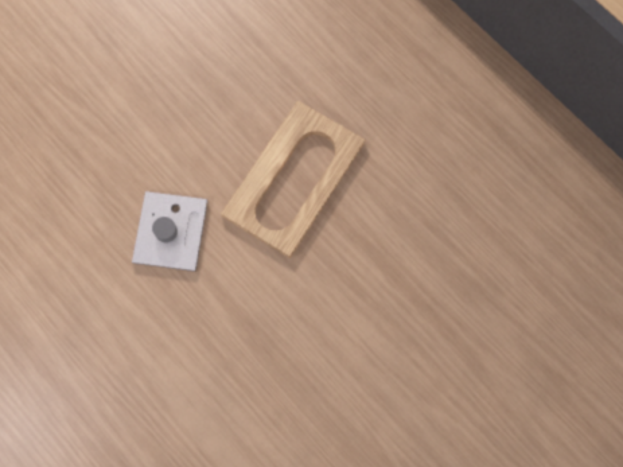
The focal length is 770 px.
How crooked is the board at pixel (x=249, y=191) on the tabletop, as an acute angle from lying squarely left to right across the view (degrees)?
58°
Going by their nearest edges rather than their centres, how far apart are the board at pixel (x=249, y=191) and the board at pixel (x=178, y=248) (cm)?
2.1 cm
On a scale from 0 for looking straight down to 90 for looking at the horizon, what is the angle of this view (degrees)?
14°
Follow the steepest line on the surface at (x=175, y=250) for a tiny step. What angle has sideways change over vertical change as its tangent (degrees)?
90°
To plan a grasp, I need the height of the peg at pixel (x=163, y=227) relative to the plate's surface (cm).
2.0 cm
